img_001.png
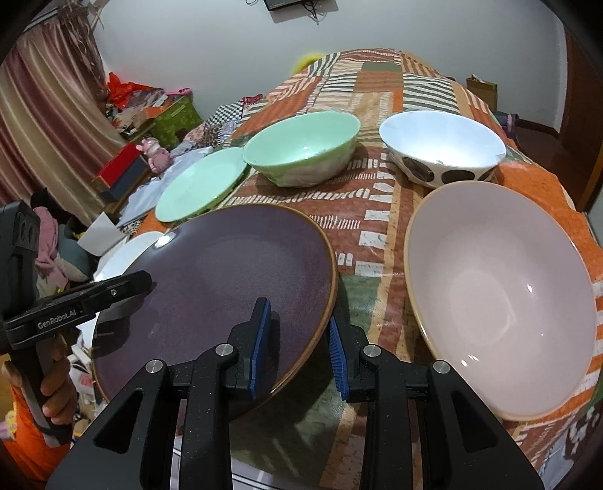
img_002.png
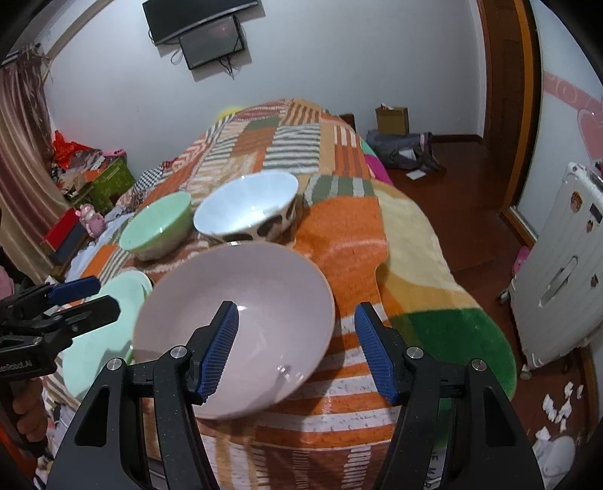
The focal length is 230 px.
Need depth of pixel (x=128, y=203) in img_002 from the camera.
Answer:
approximately 1021 millimetres
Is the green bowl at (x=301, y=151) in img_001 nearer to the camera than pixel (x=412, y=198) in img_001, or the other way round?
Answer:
pixel (x=412, y=198) in img_001
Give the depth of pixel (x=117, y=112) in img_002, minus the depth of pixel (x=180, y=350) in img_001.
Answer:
1059 millimetres
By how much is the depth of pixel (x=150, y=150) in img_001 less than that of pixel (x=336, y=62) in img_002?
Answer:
279 millimetres
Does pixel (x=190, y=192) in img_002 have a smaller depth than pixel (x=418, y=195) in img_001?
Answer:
no
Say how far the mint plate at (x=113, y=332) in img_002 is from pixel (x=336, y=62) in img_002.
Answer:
approximately 1733 millimetres
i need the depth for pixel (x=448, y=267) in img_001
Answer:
approximately 132 millimetres
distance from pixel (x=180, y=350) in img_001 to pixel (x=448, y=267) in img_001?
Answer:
approximately 187 millimetres
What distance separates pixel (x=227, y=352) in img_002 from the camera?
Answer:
approximately 92 millimetres
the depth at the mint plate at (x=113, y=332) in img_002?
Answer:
approximately 217 millimetres
